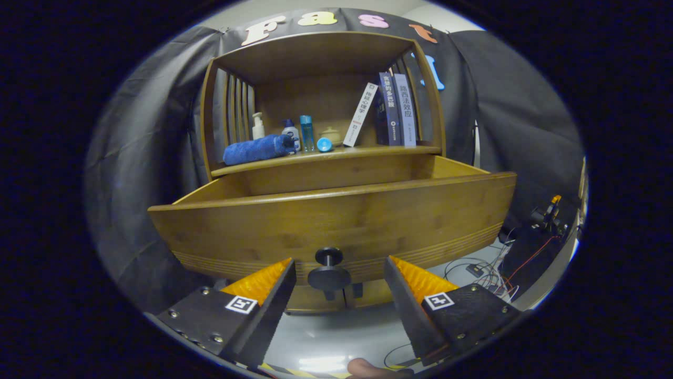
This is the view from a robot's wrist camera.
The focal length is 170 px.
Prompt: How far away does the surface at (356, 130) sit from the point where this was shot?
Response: 468 mm

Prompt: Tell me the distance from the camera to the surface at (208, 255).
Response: 151 mm

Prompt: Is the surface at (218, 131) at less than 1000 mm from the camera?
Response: yes

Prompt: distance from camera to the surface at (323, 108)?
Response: 582 mm

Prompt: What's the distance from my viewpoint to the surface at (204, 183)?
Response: 588 mm

